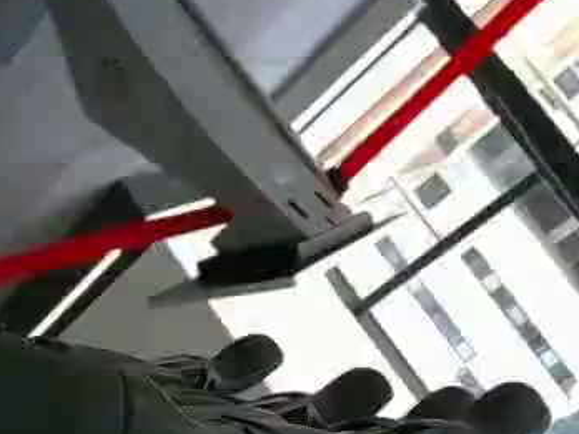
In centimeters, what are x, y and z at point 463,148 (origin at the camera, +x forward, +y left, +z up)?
(371.8, -91.6, 35.9)

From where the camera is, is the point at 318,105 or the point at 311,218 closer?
the point at 311,218

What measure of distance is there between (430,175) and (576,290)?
3.202ft

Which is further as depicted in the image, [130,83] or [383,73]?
[383,73]

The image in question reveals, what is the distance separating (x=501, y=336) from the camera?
3880 mm

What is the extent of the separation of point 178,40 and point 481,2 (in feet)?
7.832

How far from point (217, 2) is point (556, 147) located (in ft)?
5.705

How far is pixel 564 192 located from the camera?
3322mm

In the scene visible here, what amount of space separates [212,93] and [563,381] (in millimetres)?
3063

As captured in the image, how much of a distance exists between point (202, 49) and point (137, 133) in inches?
11.44

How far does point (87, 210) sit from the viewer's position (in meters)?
3.421

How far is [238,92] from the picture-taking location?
1.595 m

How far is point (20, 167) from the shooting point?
2.646m

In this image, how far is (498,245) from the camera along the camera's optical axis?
12.380ft

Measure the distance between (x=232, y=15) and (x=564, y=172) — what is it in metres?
1.711

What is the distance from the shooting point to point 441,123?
12.300ft

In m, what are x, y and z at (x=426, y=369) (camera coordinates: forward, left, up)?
(4.130, -0.803, -0.891)

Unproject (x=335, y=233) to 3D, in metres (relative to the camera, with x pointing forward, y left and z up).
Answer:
(1.330, -0.087, -0.031)

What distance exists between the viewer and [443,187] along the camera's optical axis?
12.509ft

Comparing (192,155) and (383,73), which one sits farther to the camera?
(383,73)

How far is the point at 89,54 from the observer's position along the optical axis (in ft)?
4.630
